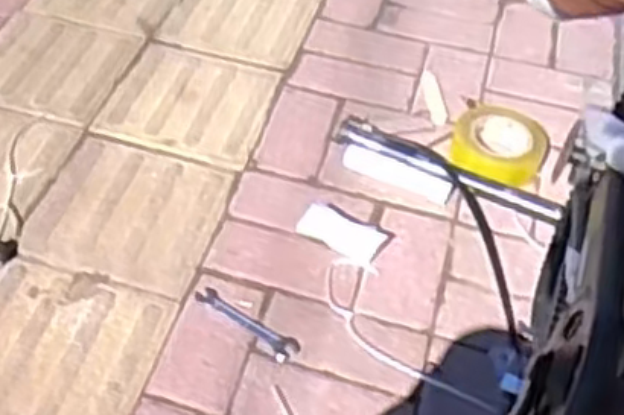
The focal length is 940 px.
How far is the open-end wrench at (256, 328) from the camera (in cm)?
115.7
